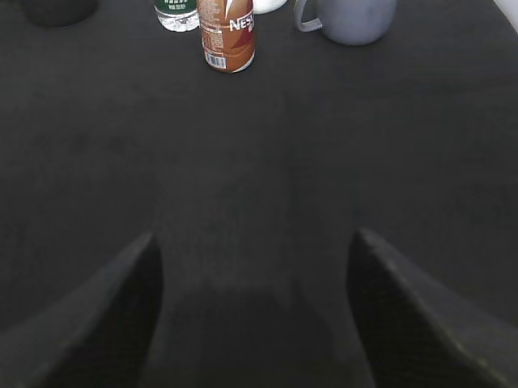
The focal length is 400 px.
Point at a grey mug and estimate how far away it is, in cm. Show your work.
Pixel: (350, 18)
Edge pixels: (295, 22), (391, 22)
Size in pixels = 391 - 295 = 96 px
Physical size ≈ 9.2 cm
Distance from the camera = focal length * physical size / size in pixels = 400 * 9.2 / 96 = 38.3 cm
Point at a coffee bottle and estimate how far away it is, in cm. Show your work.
Pixel: (227, 34)
Edge pixels: (202, 37), (254, 34)
Size in pixels = sqrt((254 - 202)^2 + (37 - 34)^2) = 52 px
Physical size ≈ 4.6 cm
Distance from the camera = focal length * physical size / size in pixels = 400 * 4.6 / 52 = 35.4 cm
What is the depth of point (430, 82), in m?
0.358
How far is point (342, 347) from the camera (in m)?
0.225
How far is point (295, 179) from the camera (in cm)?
29.8
